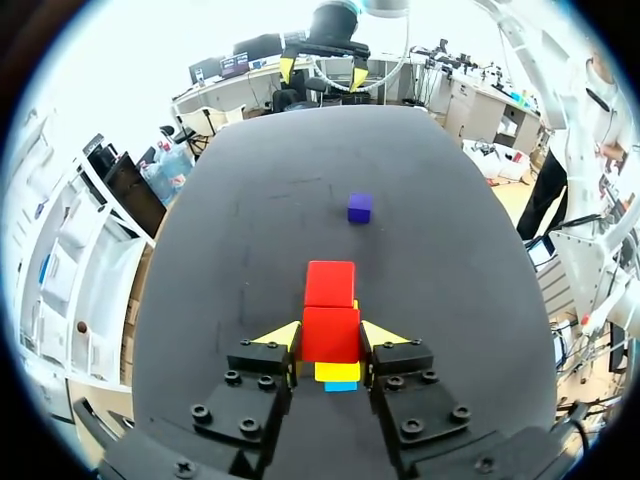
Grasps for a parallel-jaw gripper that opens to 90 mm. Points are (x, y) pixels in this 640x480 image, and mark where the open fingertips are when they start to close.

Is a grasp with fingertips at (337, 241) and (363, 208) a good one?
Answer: No

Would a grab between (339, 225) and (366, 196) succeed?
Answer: Yes

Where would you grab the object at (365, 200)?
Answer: [[342, 210], [377, 214]]

